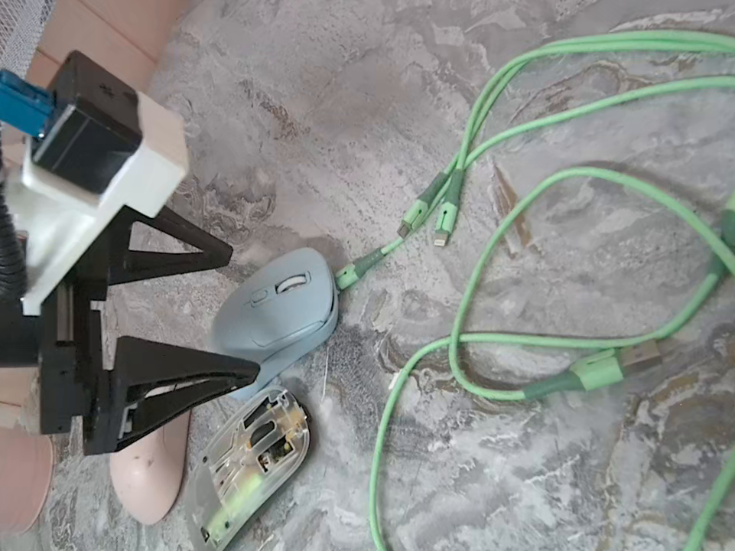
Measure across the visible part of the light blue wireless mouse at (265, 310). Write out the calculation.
Real span ≈ 6.0 cm
Edge pixels: (244, 282), (300, 357)
Apparent span = sqrt((300 - 244)^2 + (357 - 282)^2) = 94 px
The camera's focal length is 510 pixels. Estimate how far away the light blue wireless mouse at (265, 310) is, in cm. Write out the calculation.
Depth = focal length * real span / apparent span = 510 * 6.0 / 94 = 32.6 cm
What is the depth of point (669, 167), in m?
0.209
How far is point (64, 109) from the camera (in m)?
0.152
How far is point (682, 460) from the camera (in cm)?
17.8
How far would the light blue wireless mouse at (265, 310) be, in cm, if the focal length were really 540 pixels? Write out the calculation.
Depth = focal length * real span / apparent span = 540 * 6.0 / 94 = 34.5 cm
